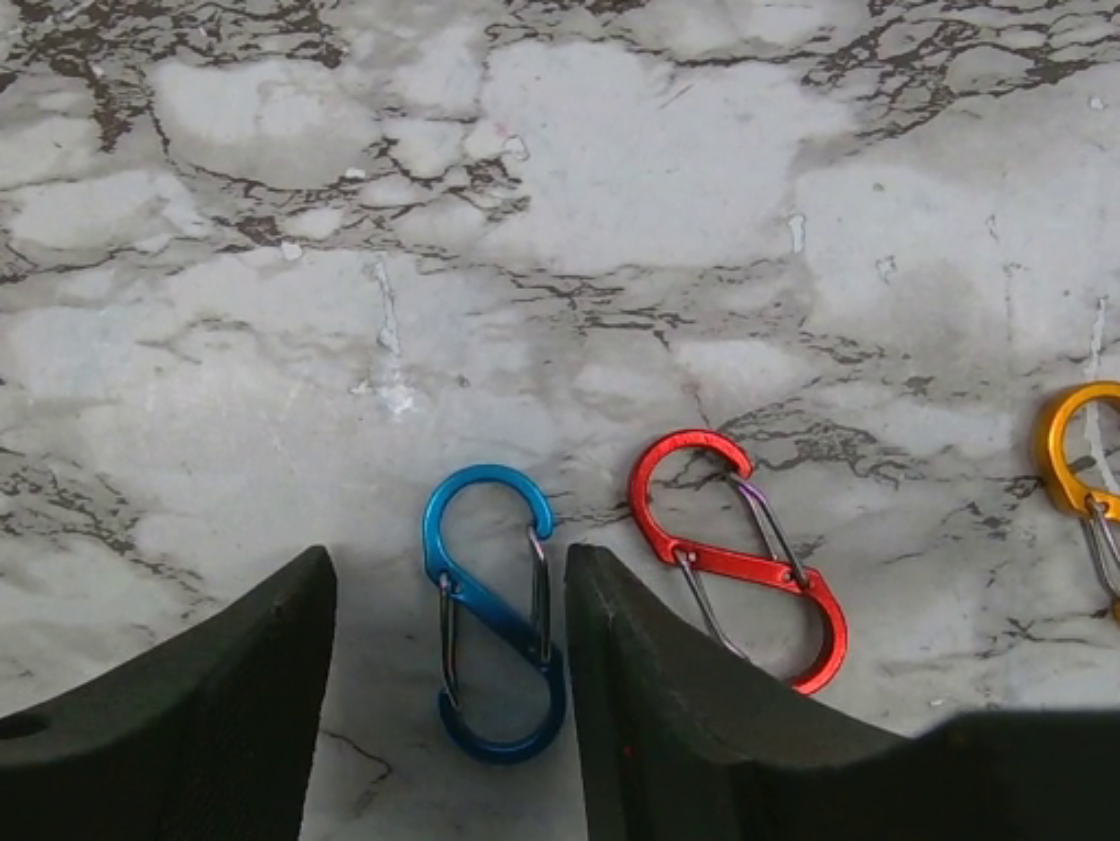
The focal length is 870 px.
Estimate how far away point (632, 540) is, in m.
0.153
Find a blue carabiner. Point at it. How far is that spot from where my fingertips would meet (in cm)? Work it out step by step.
Where the fingertips would meet: at (450, 566), depth ≈ 14.9 cm
Blue carabiner: at (531, 639), depth ≈ 15.2 cm
Forward = object depth − fingertip depth = 15.2 − 14.9 = 0.3 cm
Right of the fingertips ≈ 1.4 cm
Down from the fingertips ≈ 1.3 cm
Total distance = √(forward² + right² + down²) = √(0.3² + 1.4² + 1.3²) = 1.9 cm
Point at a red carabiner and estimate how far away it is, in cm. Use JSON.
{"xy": [788, 577], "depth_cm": 14.9}
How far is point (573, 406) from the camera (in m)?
0.153
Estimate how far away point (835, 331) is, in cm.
15.3
